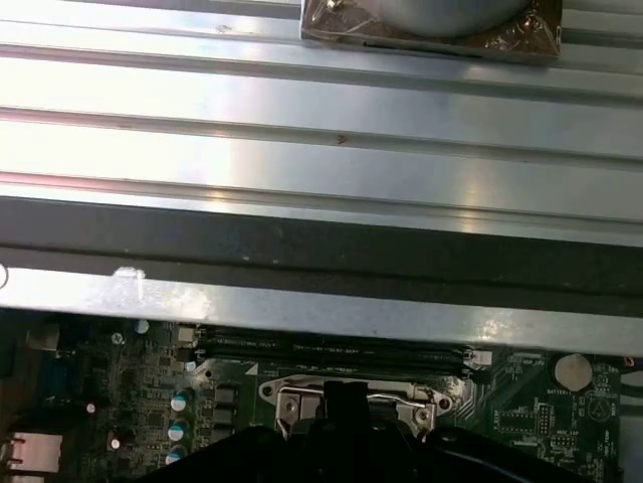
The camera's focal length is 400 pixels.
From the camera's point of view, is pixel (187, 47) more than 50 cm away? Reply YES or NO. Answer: NO
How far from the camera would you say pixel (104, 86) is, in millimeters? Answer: 245 mm from the camera.
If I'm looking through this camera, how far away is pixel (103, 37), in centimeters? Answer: 24.7 cm or so.
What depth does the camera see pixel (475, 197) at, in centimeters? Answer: Maybe 24.6 cm.
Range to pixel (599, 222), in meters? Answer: About 0.249 m.
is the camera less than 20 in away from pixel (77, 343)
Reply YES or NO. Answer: YES
